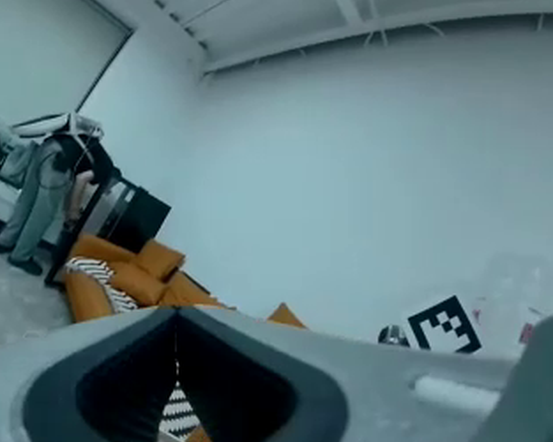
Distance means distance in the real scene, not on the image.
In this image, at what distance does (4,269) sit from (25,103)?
1.689m

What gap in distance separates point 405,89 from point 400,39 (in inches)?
19.13

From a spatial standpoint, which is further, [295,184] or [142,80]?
[142,80]

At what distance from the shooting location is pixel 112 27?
2070 mm

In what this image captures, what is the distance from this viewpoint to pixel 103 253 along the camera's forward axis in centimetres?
171.8

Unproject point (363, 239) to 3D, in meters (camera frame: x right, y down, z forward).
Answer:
(0.445, 0.098, 1.456)

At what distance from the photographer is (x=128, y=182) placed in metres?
1.890

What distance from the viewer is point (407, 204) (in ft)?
4.606

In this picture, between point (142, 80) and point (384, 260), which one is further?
point (142, 80)

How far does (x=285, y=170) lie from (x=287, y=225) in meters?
0.406

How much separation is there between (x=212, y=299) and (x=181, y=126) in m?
2.237

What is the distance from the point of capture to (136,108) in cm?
245.8

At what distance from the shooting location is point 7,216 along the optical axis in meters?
1.656

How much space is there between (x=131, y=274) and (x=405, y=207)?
1638mm

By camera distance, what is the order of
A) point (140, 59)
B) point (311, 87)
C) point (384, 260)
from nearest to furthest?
point (384, 260) < point (311, 87) < point (140, 59)

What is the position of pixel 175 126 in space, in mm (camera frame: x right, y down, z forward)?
(-1143, -1120, 2869)

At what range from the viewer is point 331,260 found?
4.904 feet

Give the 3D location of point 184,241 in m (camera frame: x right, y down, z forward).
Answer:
(-0.730, 0.180, 2.107)

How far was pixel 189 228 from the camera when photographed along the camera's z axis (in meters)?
2.140

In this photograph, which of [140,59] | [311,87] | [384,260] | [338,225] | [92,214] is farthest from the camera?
[140,59]

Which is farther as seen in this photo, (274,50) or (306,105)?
(274,50)

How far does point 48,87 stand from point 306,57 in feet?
8.414

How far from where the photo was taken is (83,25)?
183.6 cm
